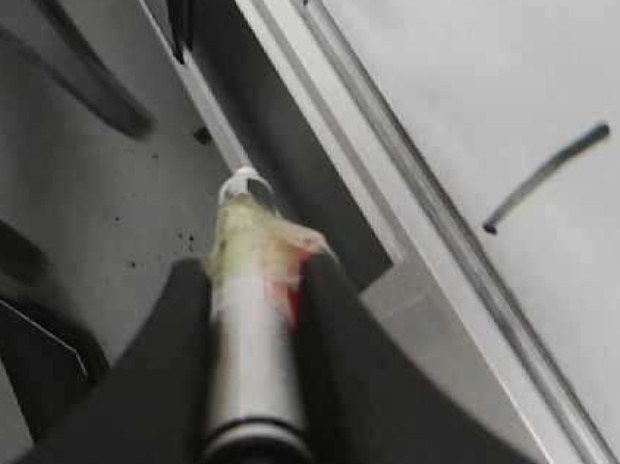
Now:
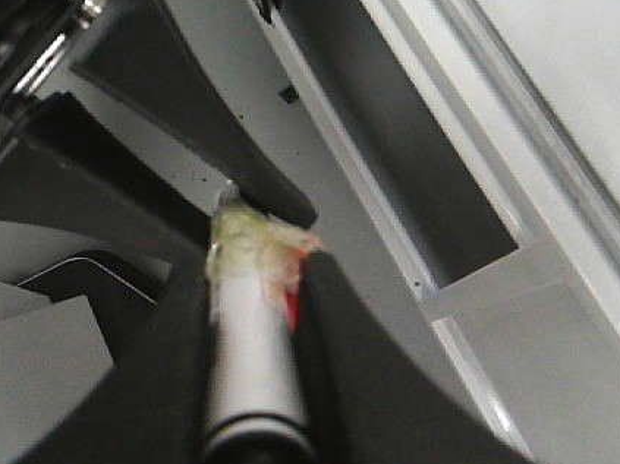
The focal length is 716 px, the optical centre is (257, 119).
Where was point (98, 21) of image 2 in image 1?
moved
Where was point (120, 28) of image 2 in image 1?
moved
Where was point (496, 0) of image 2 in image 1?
[362, 42]
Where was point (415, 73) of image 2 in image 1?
[305, 108]
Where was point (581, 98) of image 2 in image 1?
[428, 126]
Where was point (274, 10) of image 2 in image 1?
[186, 51]
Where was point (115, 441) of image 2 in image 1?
on the gripper
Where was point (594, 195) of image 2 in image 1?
[443, 210]
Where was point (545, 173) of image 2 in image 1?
[408, 193]
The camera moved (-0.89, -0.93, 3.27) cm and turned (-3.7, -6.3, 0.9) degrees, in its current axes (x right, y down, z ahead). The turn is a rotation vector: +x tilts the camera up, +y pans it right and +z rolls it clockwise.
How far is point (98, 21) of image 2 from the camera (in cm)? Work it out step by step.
Same point in image 1: it moved, so can't triangulate
Depth: about 15.4 cm
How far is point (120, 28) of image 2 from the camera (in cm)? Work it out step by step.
Same point in image 1: it moved, so can't triangulate
Depth: about 15.4 cm
